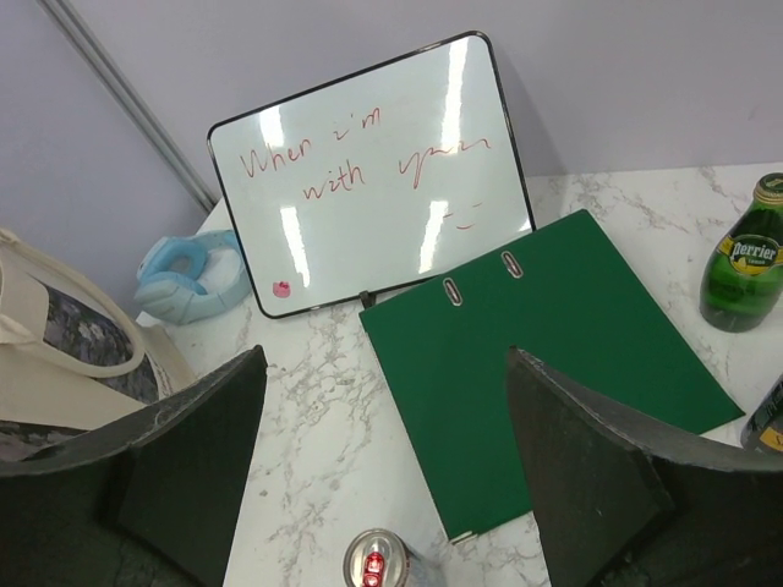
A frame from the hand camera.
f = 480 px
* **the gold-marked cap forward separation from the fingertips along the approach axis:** 9.6 inches
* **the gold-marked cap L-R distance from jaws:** Right by 12.8 inches
